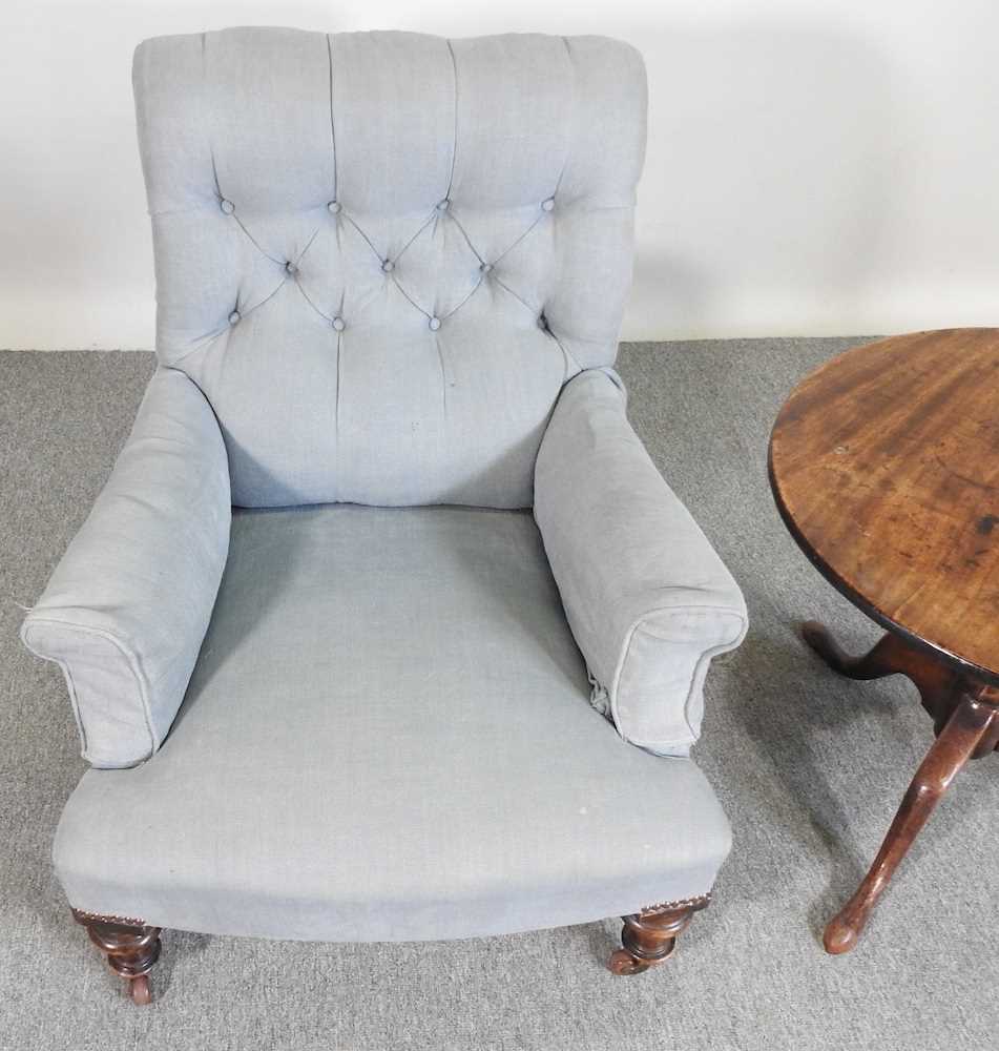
1. Given the tufted chair back and the chair seat cushion, return the one farther from the camera. Reply in plain English.
The tufted chair back is further.
2. 0.3m wide hole, the tufted chair back pass or not
Answer yes or no.
No
3. How wide is the chair armrest at (141, 578), so I know how far to open the claw? Reply in plain English.
Somewhere near 0.15m.
4. Could you estimate how far the chair armrest at (141, 578) is from the camera? Reply in plain English.
Roughly 1.45m from the viewpoint.
5. At what distance from the camera does the turned wooden leg at (652, 935) appear? Reply in plain English.
Maybe 1.57m.
